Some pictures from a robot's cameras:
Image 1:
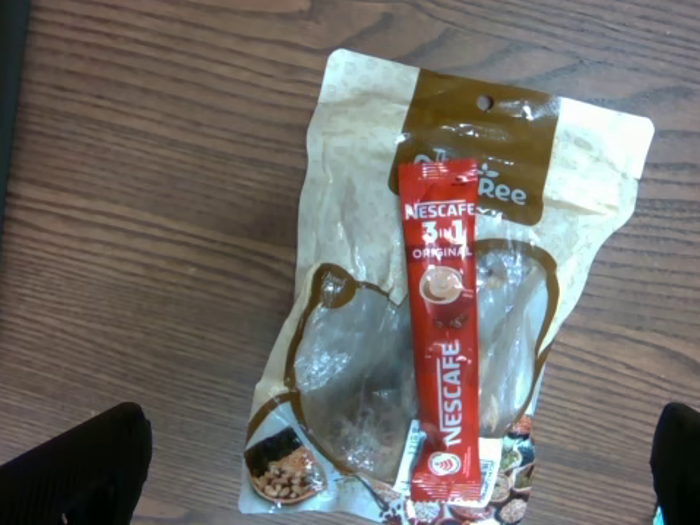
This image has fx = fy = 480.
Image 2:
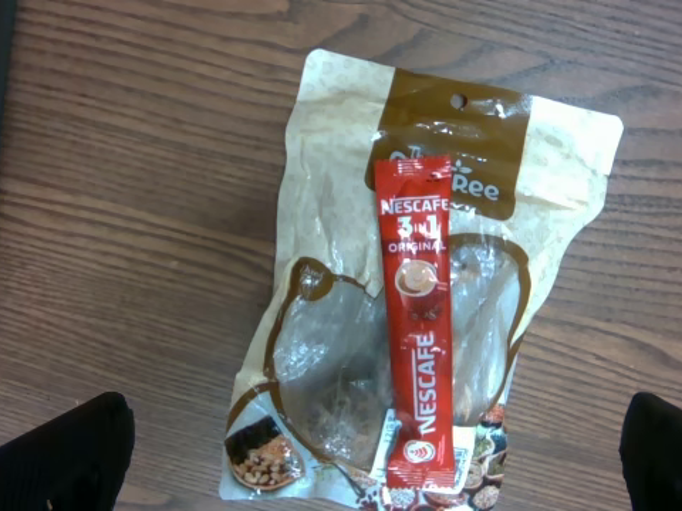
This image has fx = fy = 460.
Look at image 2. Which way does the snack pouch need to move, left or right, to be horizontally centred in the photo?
left
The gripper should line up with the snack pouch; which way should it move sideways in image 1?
right
